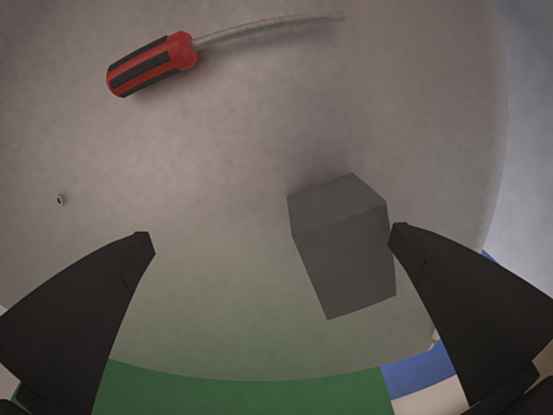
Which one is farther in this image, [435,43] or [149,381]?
[149,381]

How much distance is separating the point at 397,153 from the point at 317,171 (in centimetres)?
5.6

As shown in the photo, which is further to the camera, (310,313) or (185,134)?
(310,313)

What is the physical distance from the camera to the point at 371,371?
1.455 ft

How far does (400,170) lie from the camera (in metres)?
0.136

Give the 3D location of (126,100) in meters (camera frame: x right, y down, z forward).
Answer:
(-0.099, -0.071, 0.115)

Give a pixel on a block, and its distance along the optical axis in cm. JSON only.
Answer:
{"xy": [344, 244], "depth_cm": 9.9}

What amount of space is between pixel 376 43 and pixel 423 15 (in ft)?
0.166

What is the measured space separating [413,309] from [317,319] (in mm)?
108

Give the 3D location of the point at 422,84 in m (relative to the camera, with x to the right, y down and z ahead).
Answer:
(0.096, -0.081, 0.112)

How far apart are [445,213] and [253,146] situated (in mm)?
158

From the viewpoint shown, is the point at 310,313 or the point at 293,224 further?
the point at 310,313

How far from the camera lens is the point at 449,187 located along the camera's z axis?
5.54 inches

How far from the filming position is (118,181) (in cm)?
13.7

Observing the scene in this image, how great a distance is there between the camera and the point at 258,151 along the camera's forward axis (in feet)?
0.432

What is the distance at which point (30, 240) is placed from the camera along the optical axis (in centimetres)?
16.2

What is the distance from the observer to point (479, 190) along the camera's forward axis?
0.141 metres

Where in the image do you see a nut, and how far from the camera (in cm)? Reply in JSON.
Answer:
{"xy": [61, 200], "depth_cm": 13.6}

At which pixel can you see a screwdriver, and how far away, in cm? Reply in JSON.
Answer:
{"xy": [184, 54], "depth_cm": 9.0}

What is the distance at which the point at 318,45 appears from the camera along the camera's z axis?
0.106m
